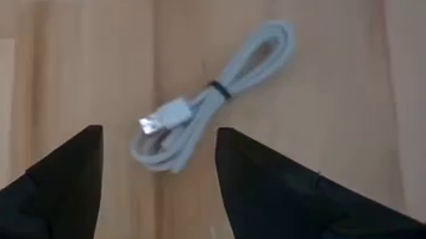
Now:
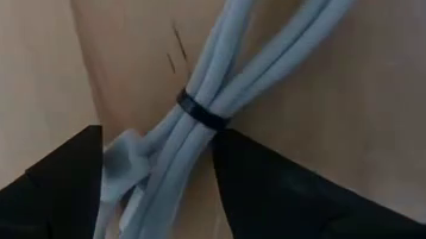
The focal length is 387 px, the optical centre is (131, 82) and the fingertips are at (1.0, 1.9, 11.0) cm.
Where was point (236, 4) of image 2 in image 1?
[249, 50]
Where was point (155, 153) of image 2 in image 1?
[196, 108]
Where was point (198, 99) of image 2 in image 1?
[223, 84]
